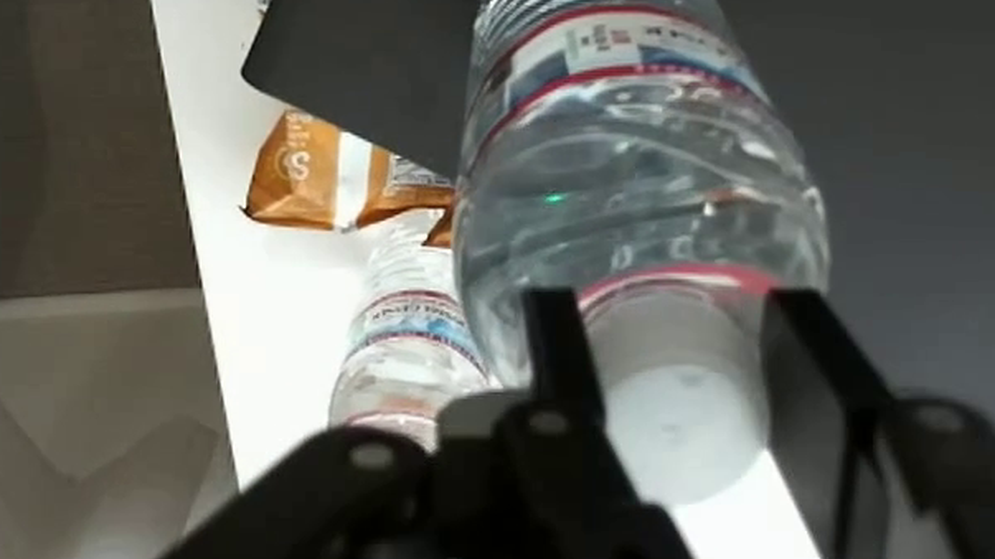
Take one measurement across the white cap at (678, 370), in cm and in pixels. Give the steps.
Real span ≈ 3.0 cm
Opposite edges: (661, 286), (704, 498)
Span in pixels = √((704 - 661)² + (498 - 286)²) = 216 px
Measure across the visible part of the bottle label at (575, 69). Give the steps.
Real span ≈ 4.9 cm
Opposite edges: (480, 84), (734, 46)
Span in pixels = √((734 - 480)² + (84 - 46)²) = 257 px
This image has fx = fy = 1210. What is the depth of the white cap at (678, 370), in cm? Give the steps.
Distance = focal length · real span / span in pixels = 1210 · 3.0 / 216 = 16.8 cm
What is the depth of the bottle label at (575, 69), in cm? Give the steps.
Distance = focal length · real span / span in pixels = 1210 · 4.9 / 257 = 23.1 cm
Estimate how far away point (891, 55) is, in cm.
34.1
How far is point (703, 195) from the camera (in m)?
0.186
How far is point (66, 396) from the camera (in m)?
1.341
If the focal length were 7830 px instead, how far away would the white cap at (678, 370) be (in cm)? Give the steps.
Distance = focal length · real span / span in pixels = 7830 · 3.0 / 216 = 108.8 cm
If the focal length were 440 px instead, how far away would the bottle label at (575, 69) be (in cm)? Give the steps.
Distance = focal length · real span / span in pixels = 440 · 4.9 / 257 = 8.4 cm
